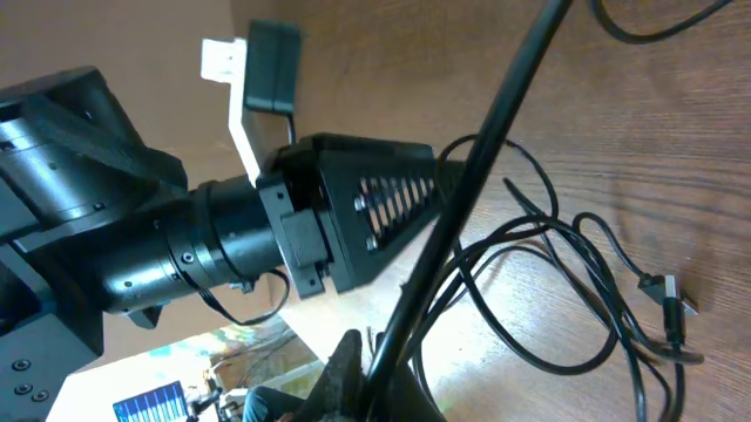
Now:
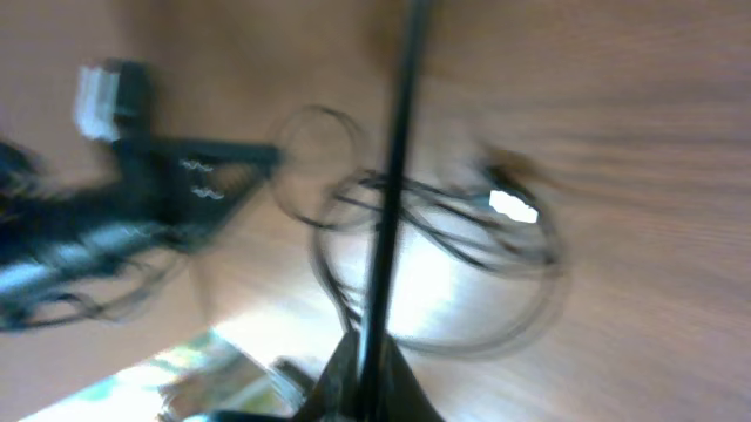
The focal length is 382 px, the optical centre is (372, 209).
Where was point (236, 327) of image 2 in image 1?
[299, 316]
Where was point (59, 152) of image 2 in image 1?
[168, 132]
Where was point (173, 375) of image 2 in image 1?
[224, 345]
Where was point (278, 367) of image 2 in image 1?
hidden
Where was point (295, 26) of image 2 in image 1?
[411, 40]
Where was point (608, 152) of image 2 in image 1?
out of view
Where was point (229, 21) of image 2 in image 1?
[342, 28]
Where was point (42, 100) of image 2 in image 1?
[162, 84]
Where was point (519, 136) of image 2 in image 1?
[650, 182]
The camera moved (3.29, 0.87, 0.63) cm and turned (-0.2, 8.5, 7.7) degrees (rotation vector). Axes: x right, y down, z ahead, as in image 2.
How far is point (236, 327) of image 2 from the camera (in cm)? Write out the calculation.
Same point in image 1: (299, 316)
Lens distortion: small
With the camera's turn undone = (299, 316) rotated by (0.2, -8.5, -7.7) degrees = (254, 332)
Disparity in x = 254 − 236 = 18 px
Pixels from centre = 254 − 372 = -118 px
Depth = (focal length × move right − pixels from centre × move ahead) / disparity = (382 × 3.29 − (-118) × 0.63) / 18 = (1256.78 − (-74.34)) / 18 = 1331.12 / 18 = 74.0 cm
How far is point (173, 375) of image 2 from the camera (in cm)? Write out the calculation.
Same point in image 1: (224, 345)
Lens distortion: small
With the camera's turn undone = (224, 345) rotated by (0.2, -8.5, -7.7) degrees = (176, 377)
Disparity in x = 176 − 173 = 3 px, too small to triangulate
Depth ≈ 218.3 cm
